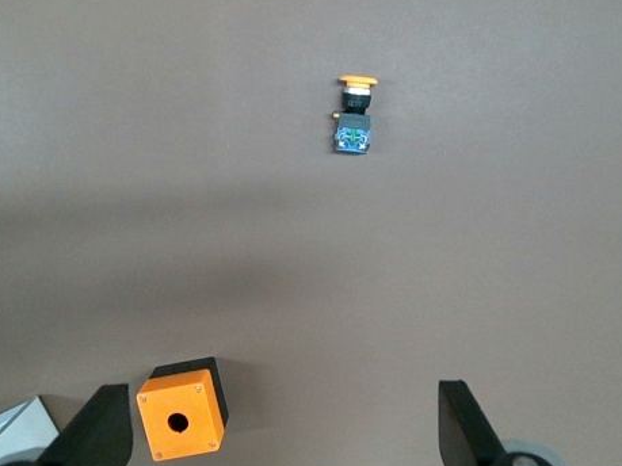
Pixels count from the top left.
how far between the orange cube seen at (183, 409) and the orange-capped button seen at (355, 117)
34.8 centimetres
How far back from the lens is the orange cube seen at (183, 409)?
55.2 centimetres
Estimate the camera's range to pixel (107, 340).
60.5 centimetres
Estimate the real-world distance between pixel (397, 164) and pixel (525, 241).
16.5 centimetres
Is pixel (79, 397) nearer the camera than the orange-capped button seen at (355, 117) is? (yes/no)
No
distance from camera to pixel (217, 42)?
53.5 centimetres
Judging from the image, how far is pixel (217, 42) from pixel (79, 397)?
43.2 centimetres
